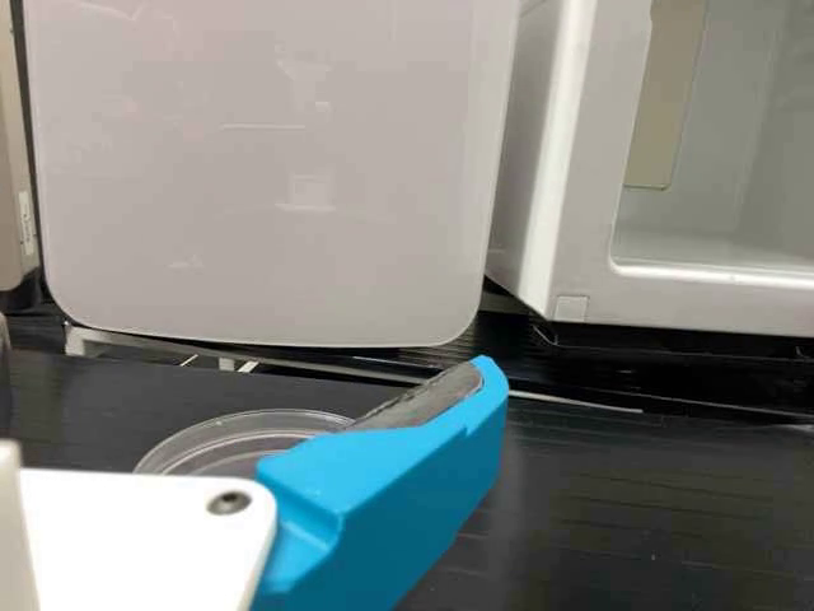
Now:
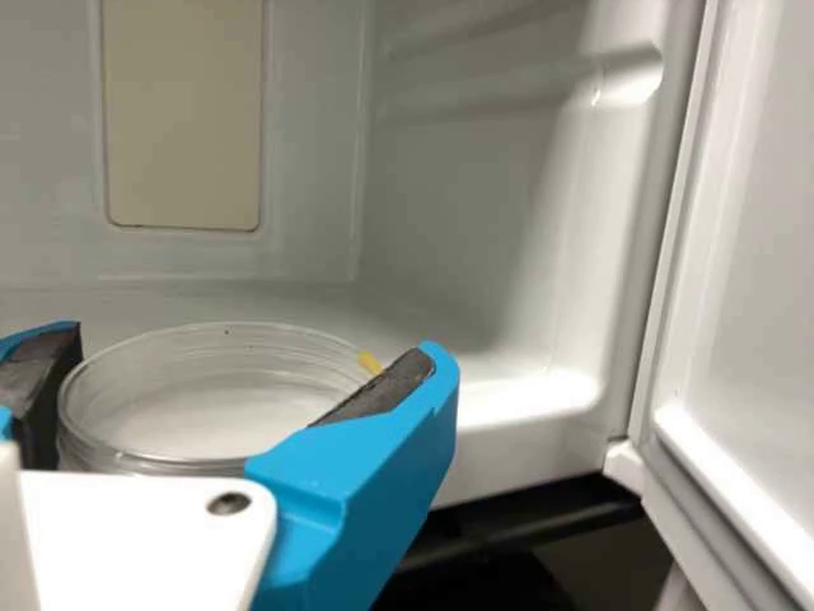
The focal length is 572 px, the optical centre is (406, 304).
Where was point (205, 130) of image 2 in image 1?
[645, 118]
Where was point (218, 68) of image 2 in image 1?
[661, 75]
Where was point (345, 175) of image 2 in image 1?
[739, 149]
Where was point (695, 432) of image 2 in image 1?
out of view
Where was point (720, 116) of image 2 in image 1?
out of view
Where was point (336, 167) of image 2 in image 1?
[733, 143]
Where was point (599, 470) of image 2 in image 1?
out of view
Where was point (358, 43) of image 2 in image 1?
[763, 51]
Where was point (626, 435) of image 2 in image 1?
out of view
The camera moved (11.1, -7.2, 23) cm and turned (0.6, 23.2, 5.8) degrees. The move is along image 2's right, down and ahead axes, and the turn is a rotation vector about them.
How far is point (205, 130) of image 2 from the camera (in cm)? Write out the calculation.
Same point in image 1: (645, 118)
Lens distortion: small
Without the rotation = (645, 118) rotated by (-0.6, -23.2, -5.8) degrees = (383, 128)
Disparity in x = 383 - 205 = 178 px
Pixels from centre = 383 - 406 = -23 px
Depth = (focal length * move right - pixels from centre * move ahead) / disparity = (572 * 11.1 - (-23) * 23) / 178 = (6349.2 - (-529)) / 178 = 6878.2 / 178 = 38.6 cm
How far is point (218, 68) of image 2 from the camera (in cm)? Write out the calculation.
Same point in image 1: (661, 75)
Lens distortion: small
Without the rotation = (661, 75) rotated by (-0.6, -23.2, -5.8) degrees = (393, 89)
Disparity in x = 393 - 218 = 175 px
Pixels from centre = 393 - 406 = -13 px
Depth = (focal length * move right - pixels from centre * move ahead) / disparity = (572 * 11.1 - (-13) * 23) / 175 = (6349.2 - (-299)) / 175 = 6648.2 / 175 = 38.0 cm
